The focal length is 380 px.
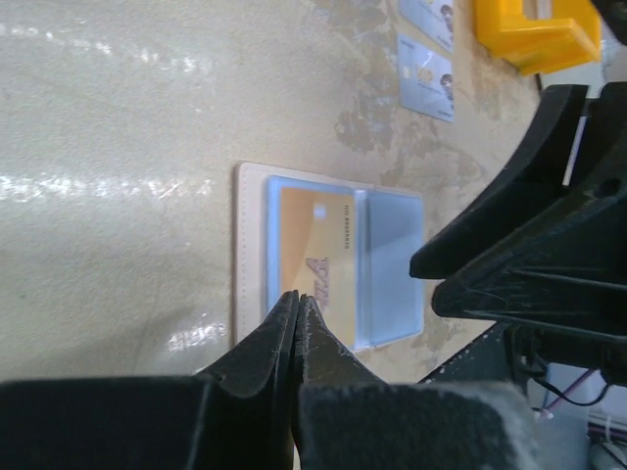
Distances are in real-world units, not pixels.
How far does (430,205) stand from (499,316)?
15.3cm

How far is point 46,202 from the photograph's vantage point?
12.5cm

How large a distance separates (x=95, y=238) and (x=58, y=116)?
4.3 centimetres

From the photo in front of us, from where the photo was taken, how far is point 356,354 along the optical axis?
0.775 ft

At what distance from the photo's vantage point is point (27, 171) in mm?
121

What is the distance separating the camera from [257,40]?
0.611 ft

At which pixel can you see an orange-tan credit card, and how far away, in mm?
(315, 258), 199 mm

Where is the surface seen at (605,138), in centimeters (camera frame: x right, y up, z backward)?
(12.9, 4.5, -17.1)

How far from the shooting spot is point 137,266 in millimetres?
145

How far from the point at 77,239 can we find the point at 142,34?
0.08m

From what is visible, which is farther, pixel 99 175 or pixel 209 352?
pixel 209 352

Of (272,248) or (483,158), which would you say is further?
(483,158)

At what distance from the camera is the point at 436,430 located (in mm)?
30

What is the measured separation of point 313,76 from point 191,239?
0.12 metres

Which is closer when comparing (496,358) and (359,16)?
(359,16)

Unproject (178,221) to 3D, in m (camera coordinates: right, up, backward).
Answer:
(-0.058, 0.007, -0.157)

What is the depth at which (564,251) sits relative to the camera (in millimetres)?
152

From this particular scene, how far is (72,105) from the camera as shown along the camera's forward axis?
0.13 meters
